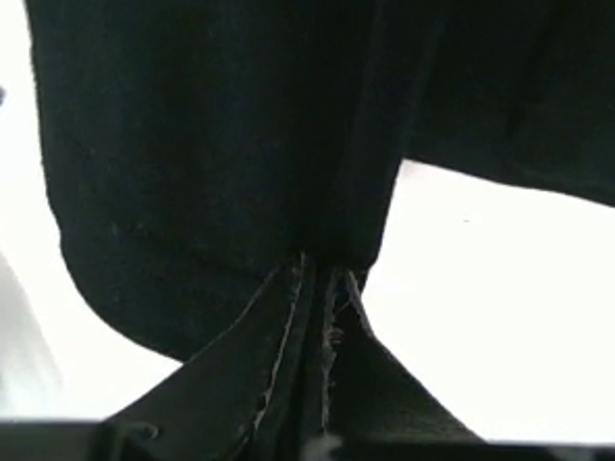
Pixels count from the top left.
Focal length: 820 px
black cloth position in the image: (x=225, y=59)
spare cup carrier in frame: no
